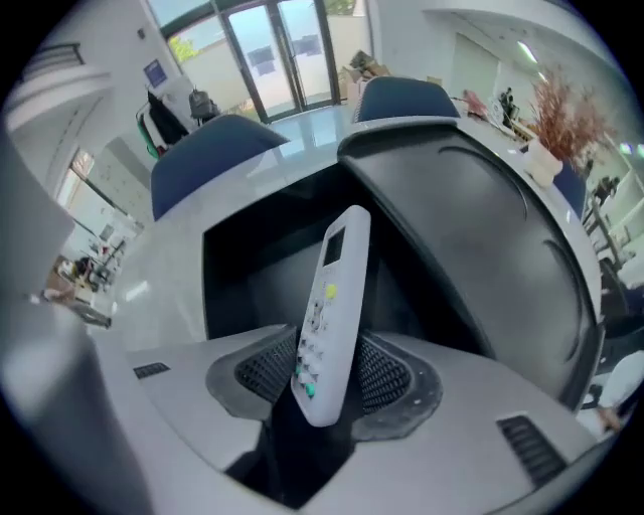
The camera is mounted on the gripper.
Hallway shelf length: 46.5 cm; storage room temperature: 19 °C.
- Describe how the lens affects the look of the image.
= The wide-angle fisheye lens bends straight lines and leaves the corners of the image dark.
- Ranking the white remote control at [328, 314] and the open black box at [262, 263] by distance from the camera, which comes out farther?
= open black box
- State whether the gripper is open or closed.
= Partly open, holding a remote
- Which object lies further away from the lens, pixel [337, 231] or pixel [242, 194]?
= pixel [242, 194]
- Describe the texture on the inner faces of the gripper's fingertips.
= The inner faces of the fingertips have a dark, grid-like textured surface.
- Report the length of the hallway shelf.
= The hallway shelf is 46.5 cm long.
